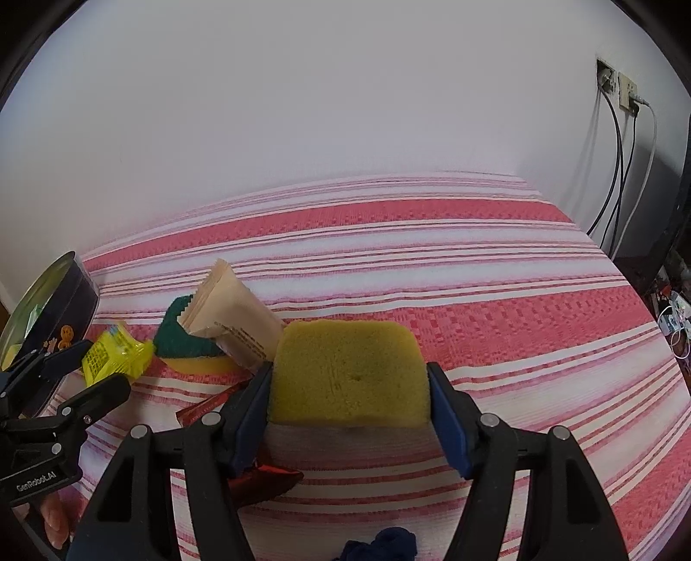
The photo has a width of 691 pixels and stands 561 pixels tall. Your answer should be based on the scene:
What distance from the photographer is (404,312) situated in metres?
0.181

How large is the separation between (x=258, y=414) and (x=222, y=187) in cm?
40.4

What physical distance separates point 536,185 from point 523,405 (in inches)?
17.70

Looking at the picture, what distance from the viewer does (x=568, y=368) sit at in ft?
0.417

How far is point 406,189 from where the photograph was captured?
1.064ft

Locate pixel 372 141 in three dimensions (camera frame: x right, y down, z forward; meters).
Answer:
(0.039, -0.219, 0.346)

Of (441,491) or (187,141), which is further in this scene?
(187,141)

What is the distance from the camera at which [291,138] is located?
13.23 inches

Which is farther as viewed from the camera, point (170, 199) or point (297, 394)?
point (170, 199)

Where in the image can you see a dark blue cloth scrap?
(385, 544)

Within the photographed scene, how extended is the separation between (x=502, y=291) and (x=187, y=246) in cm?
33.9

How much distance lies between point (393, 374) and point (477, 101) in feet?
1.344

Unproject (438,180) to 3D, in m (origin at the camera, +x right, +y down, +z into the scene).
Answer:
(0.131, -0.157, 0.341)

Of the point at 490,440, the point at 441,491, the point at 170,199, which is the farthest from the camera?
the point at 170,199

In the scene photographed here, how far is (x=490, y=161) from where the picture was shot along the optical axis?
0.357 m

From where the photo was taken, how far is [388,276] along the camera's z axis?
20.8cm

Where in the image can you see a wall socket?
(625,92)

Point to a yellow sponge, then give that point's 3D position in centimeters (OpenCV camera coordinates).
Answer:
[350, 373], at (0.2, 3.5, 10.8)

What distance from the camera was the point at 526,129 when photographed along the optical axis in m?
0.307

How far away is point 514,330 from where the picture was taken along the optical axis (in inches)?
6.18
